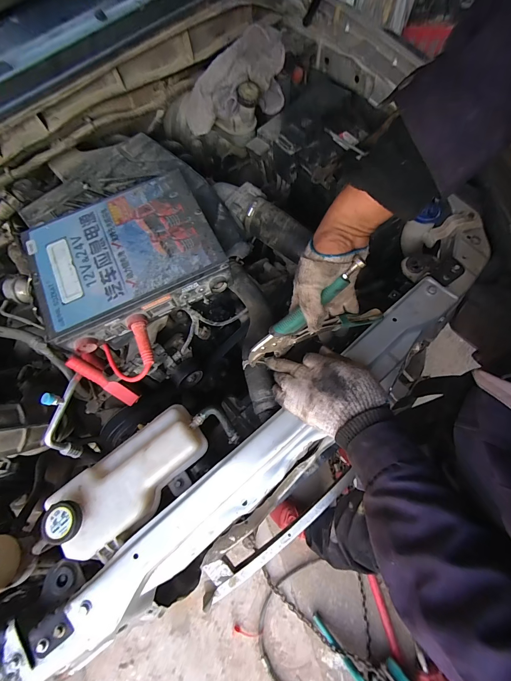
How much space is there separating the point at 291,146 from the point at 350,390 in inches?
20.56

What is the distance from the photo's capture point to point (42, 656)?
359 millimetres

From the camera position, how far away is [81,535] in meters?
0.40

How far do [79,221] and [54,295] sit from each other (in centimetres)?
14.2

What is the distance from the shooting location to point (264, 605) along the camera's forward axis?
1.09 meters

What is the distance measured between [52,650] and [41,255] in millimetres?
538

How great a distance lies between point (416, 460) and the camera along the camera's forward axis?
1.059ft

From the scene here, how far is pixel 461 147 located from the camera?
272 mm

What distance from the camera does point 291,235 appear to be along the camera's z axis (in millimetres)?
581

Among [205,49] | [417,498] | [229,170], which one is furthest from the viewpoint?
[229,170]

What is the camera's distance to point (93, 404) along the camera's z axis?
58.8 cm

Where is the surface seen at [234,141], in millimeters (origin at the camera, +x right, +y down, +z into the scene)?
(-53, -504, 754)

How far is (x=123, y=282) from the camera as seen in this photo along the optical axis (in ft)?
1.50

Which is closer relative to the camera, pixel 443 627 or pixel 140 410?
pixel 443 627

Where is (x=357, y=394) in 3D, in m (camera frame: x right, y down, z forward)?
(0.130, 0.069, 0.378)

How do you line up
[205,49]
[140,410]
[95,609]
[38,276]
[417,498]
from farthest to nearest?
1. [205,49]
2. [140,410]
3. [38,276]
4. [95,609]
5. [417,498]

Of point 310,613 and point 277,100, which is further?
point 310,613

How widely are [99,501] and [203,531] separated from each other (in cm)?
15.3

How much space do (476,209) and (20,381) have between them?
953mm

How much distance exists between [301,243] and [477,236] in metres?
0.31

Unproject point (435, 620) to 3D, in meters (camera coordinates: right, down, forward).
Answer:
(0.146, 0.227, 0.241)

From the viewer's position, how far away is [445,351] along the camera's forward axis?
4.601ft

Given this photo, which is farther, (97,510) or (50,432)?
(50,432)
